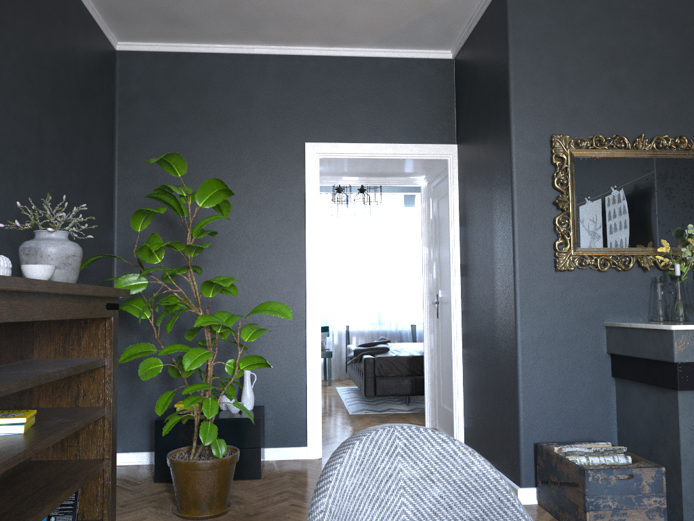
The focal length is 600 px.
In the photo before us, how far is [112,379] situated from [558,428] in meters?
2.34

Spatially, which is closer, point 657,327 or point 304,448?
point 657,327

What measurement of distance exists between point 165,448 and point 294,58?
9.42ft

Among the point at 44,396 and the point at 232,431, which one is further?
the point at 232,431

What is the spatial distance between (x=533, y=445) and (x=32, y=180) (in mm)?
2941

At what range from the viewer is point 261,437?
12.7 ft

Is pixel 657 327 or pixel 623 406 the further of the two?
pixel 623 406

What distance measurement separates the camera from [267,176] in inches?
173

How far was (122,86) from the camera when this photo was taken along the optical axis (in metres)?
4.34

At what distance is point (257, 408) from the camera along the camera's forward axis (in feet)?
13.4

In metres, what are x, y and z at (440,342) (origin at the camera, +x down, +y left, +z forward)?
(0.63, -0.80, 5.17)

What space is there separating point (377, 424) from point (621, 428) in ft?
8.45

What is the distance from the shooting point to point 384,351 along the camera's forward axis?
6.43m

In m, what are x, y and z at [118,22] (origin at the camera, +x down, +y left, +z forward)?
(-1.67, 1.53, 4.04)

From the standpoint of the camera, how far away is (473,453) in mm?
1290

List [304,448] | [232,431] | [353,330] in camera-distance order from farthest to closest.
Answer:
[353,330] → [304,448] → [232,431]

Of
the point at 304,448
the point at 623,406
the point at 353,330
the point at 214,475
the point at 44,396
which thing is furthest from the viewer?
the point at 353,330

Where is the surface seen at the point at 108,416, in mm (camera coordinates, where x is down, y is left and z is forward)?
(684, 1111, 2803)

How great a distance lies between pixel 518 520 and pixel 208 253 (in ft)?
11.3

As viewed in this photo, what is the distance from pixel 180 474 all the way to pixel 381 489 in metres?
2.11

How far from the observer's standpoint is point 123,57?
14.3 feet

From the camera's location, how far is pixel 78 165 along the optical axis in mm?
3579

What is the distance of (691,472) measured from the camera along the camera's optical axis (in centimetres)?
278
